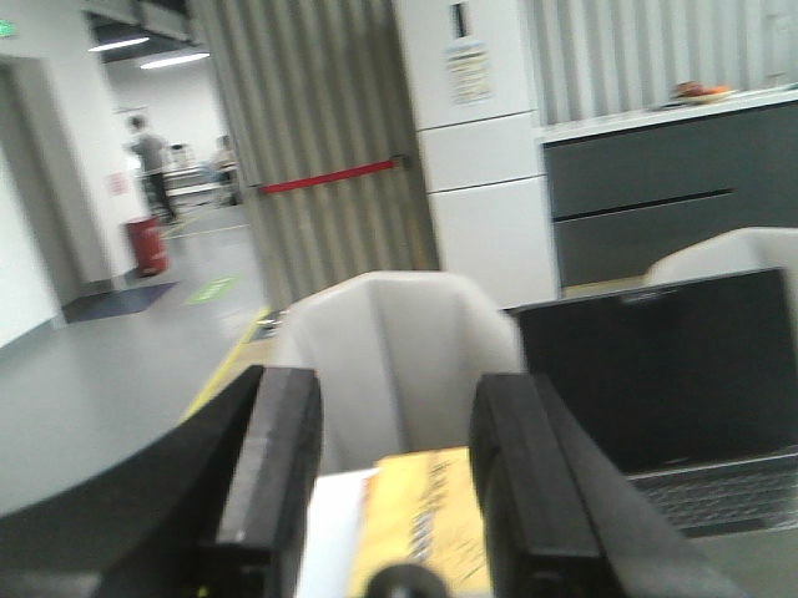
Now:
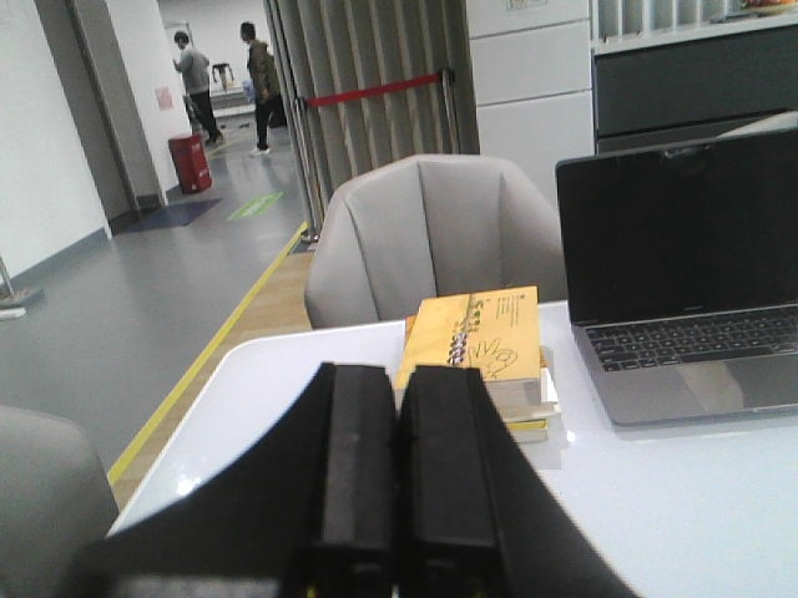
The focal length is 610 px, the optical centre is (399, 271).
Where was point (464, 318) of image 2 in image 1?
[426, 489]
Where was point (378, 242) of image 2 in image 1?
[332, 369]
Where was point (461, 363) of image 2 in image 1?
[425, 560]
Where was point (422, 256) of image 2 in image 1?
[379, 381]
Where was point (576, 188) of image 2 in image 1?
[540, 335]
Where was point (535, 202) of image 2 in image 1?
[496, 323]
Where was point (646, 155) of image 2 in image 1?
[605, 300]
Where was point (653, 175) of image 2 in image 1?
[619, 320]
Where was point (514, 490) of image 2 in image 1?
on the gripper
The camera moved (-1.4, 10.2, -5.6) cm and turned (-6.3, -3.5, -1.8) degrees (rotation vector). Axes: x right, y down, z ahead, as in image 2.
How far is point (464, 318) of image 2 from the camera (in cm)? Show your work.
In image 1: (426, 489)
Lens distortion: small
Without the rotation = (426, 489) rotated by (6.3, 3.5, 1.8) degrees = (456, 418)
Parallax in y = 418 − 318 = 100 px
Pixels from centre = 418 − 271 = 147 px
Depth = (focal length × move down − pixels from centre × move ahead) ÷ parallax = (610 × 10.2 − 147 × (-5.6)) ÷ 100 = (6222 − (-823.2)) ÷ 100 = 7045.2 ÷ 100 = 70.5 cm
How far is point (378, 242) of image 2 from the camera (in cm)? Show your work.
In image 1: (332, 369)
Lens distortion: small
Without the rotation = (332, 369) rotated by (6.3, 3.5, 1.8) degrees = (368, 299)
Parallax in y = 299 − 242 = 57 px
Pixels from centre = 299 − 271 = 28 px
Depth = (focal length × move down − pixels from centre × move ahead) ÷ parallax = (610 × 10.2 − 28 × (-5.6)) ÷ 57 = (6222 − (-156.8)) ÷ 57 = 6378.8 ÷ 57 = 111.9 cm
